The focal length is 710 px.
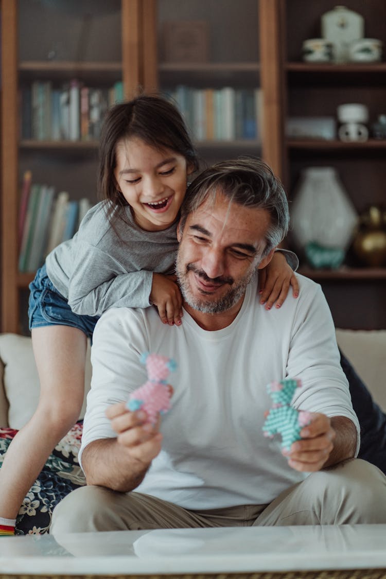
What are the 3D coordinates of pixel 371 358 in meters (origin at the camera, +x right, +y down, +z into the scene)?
(0.59, 0.23, 2.34)

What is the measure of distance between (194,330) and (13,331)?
4.95 ft

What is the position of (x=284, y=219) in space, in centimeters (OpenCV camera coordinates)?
(20, -15, 156)

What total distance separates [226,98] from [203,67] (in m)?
0.16

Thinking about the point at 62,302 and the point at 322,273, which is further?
the point at 322,273

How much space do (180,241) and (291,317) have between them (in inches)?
11.1

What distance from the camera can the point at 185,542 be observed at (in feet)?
3.21

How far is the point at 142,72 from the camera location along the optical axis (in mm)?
2863

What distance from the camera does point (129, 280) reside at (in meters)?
1.50

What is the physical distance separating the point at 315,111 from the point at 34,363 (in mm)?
1756

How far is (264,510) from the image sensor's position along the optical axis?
1.40 meters

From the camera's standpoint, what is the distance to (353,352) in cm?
235

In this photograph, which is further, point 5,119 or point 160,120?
point 5,119

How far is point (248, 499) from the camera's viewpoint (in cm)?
142

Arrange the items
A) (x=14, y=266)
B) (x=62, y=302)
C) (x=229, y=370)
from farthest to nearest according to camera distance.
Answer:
(x=14, y=266), (x=62, y=302), (x=229, y=370)

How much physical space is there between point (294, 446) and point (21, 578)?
421mm

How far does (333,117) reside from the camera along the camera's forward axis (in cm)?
317

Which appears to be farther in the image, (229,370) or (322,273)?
(322,273)

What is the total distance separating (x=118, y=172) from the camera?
1.55m

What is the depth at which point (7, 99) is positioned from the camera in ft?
9.17

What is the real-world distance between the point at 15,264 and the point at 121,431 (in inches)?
74.8

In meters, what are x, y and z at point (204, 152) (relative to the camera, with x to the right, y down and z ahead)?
(0.05, -0.56, 2.86)

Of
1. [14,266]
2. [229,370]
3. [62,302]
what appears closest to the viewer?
[229,370]
